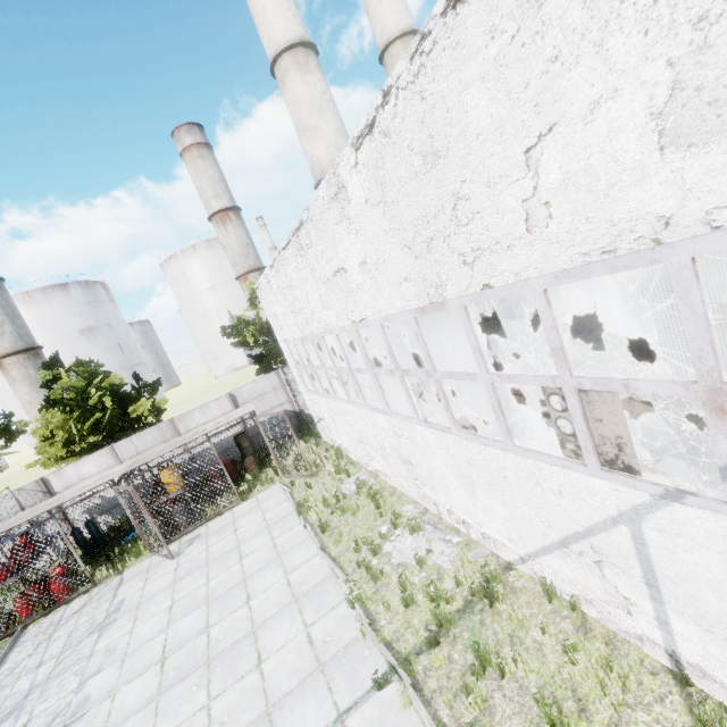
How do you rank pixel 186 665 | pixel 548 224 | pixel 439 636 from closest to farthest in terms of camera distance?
1. pixel 548 224
2. pixel 439 636
3. pixel 186 665

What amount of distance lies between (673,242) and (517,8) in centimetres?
225

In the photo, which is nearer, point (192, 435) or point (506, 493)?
point (506, 493)

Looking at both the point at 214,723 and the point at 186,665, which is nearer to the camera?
the point at 214,723

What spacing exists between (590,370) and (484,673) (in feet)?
15.2

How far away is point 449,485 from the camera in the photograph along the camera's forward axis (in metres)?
7.82

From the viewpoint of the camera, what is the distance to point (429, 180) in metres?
4.55

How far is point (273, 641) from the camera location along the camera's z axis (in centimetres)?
741

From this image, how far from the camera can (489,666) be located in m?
5.37

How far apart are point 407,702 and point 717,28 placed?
25.3ft

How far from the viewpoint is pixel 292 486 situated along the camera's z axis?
14.1m

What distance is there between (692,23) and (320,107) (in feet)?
66.2

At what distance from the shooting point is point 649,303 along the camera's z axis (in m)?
9.12

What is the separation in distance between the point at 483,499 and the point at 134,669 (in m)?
8.61

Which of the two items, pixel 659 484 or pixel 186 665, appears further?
pixel 186 665

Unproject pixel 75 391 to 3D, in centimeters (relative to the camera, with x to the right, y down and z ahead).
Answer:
(-1503, 145, 1897)

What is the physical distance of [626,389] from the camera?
3.55 meters

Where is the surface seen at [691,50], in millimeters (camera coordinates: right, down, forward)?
(2016, -1925, 2236)

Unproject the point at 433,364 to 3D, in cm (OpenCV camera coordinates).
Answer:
(124, 1, 645)

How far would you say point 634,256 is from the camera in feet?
9.86

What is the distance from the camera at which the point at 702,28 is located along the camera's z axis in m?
2.16

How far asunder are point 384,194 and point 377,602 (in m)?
7.56

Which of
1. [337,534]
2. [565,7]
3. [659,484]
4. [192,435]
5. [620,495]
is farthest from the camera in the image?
[192,435]
